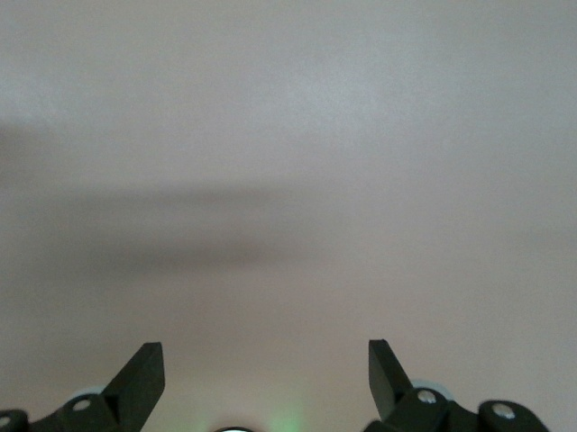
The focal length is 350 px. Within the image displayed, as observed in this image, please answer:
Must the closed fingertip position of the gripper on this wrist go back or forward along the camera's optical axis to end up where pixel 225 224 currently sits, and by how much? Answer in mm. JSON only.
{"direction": "forward", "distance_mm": 402}

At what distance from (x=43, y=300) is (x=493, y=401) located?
2.281 ft

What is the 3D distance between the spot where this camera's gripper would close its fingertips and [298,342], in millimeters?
480

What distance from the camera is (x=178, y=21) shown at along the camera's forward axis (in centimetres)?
49.7

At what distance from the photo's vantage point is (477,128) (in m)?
0.535

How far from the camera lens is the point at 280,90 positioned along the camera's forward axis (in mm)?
520

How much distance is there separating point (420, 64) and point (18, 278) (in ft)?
2.410

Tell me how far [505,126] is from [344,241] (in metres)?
0.305

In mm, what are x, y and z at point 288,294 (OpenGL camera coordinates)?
(-5, -132, -595)

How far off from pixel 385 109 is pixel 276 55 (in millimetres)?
181

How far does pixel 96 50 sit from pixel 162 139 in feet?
0.503

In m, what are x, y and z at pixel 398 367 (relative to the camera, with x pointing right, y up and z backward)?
(0.039, -0.054, -0.124)

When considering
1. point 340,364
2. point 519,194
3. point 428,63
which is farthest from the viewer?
point 340,364

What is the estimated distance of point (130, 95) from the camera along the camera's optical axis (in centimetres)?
51.9

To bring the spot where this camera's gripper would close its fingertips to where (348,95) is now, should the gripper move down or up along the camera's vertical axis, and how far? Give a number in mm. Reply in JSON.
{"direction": "up", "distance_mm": 243}

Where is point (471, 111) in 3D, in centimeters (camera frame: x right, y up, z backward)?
(27.7, 16.3, -52.9)

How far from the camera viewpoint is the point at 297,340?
0.615m

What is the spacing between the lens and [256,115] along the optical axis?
528mm

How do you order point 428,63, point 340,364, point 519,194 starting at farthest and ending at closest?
point 340,364 > point 519,194 > point 428,63

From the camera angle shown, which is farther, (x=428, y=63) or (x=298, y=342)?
(x=298, y=342)

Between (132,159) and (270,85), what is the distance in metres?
0.241

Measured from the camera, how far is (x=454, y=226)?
57.0 cm

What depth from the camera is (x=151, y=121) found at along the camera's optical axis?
1.733ft

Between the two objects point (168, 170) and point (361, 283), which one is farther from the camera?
point (361, 283)

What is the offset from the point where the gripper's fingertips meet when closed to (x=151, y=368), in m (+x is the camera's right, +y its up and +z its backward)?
(-0.044, 0.000, 0.027)

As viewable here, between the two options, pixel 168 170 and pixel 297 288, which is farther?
pixel 297 288

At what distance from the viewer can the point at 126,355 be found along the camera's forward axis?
2.025 ft
